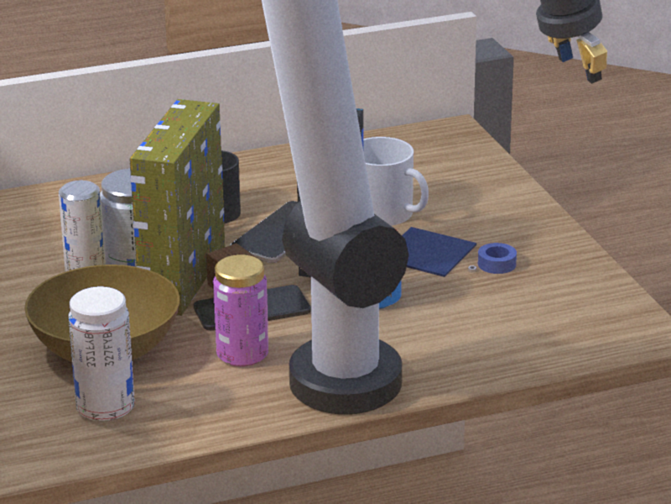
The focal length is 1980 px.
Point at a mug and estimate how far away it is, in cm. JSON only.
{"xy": [392, 179], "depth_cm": 271.2}
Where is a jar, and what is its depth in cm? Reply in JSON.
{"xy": [101, 354], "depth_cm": 227.2}
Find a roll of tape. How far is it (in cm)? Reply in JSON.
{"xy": [496, 258], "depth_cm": 262.3}
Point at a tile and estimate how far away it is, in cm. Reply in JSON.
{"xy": [434, 251], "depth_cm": 267.2}
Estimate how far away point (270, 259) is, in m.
2.651
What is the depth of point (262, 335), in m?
2.416
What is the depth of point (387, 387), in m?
2.335
